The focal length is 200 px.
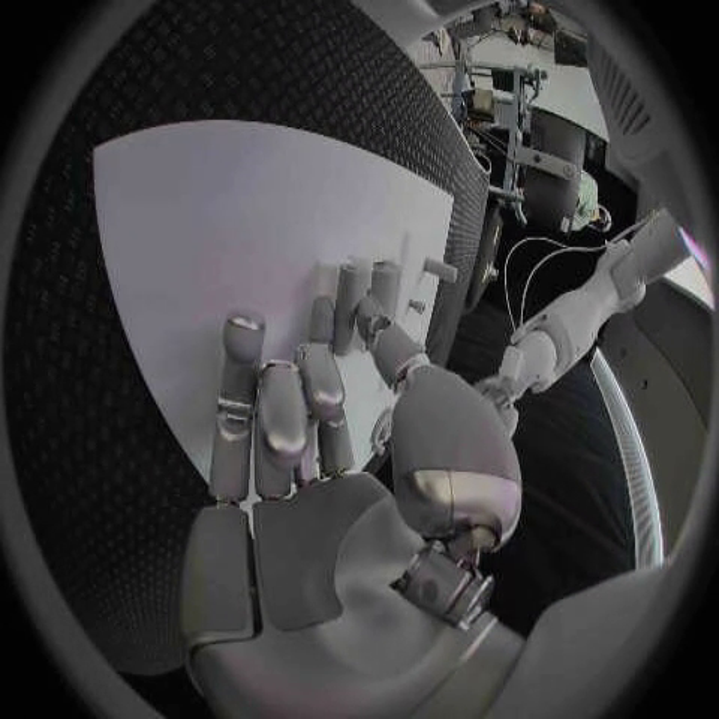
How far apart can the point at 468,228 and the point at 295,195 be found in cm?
46.2

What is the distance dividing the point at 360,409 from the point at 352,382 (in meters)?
0.051

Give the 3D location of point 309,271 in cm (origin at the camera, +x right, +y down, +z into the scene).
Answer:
(-2.9, -4.5, 12.3)

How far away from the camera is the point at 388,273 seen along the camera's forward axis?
0.458ft

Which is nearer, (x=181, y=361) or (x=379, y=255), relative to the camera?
(x=181, y=361)

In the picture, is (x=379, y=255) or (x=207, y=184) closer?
(x=207, y=184)

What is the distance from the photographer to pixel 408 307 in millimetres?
246

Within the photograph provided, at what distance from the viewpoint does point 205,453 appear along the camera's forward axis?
4.05 inches

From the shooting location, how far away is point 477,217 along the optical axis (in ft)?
1.452

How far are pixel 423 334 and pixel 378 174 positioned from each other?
25.3 centimetres

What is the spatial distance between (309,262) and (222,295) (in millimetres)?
56

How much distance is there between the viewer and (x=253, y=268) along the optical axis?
94mm

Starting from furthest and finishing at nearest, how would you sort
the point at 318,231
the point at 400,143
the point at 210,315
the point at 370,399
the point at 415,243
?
the point at 370,399, the point at 415,243, the point at 400,143, the point at 318,231, the point at 210,315

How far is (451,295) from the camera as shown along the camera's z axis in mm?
450

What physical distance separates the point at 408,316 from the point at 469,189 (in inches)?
12.03

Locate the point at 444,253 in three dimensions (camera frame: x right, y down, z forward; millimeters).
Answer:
(158, -148, 315)

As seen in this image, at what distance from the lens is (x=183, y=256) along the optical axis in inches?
2.54

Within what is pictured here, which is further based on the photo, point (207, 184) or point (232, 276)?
point (232, 276)

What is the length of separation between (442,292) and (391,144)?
285mm

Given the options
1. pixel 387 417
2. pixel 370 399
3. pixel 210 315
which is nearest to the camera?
pixel 210 315

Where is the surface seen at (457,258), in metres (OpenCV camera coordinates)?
(0.230, -0.179, 0.391)

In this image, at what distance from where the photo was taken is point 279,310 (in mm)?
116

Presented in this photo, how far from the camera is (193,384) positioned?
3.41 inches
